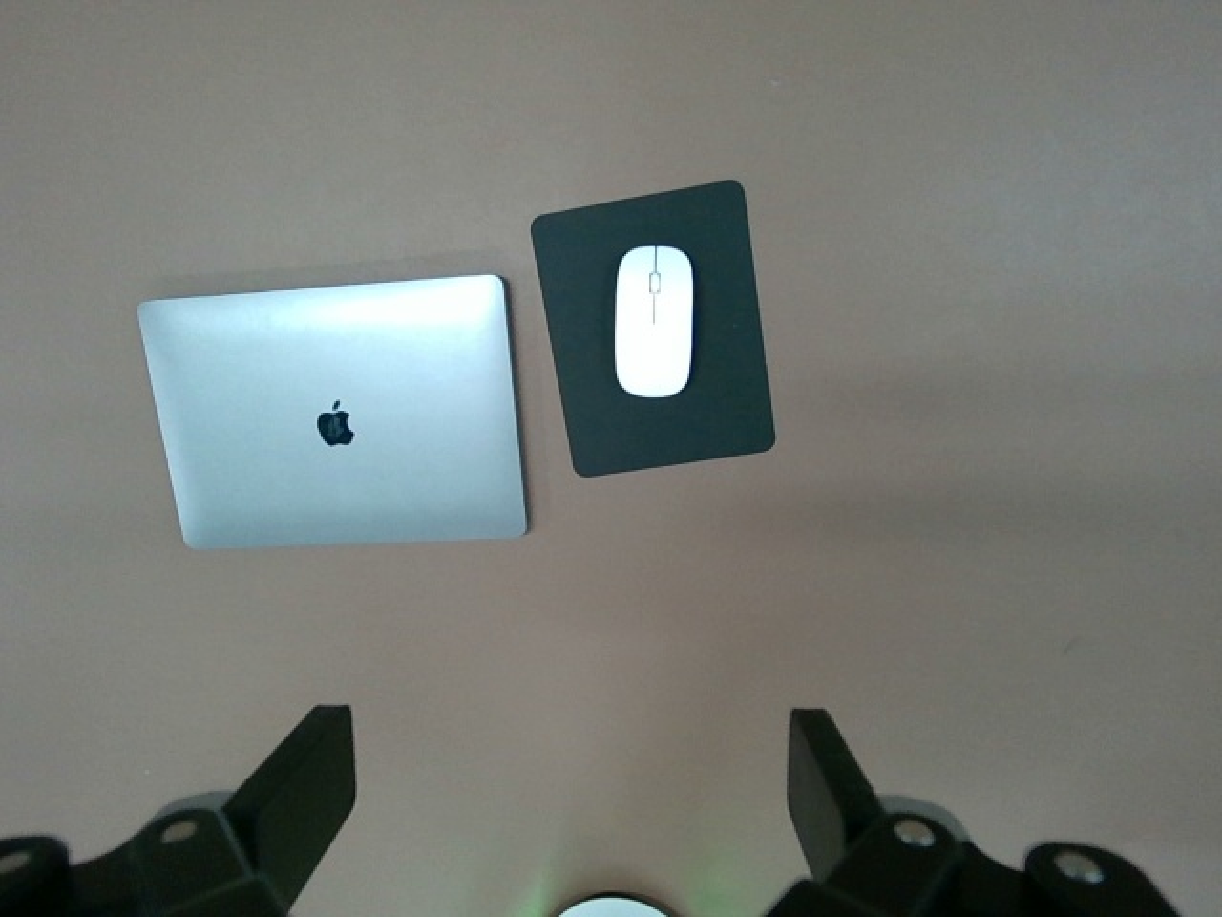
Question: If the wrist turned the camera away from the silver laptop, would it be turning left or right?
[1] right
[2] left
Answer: 1

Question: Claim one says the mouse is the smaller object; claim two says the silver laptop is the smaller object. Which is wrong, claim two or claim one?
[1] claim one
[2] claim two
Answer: 2

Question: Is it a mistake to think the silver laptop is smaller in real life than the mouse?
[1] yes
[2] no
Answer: 1

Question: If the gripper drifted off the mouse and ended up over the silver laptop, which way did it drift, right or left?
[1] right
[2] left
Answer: 2

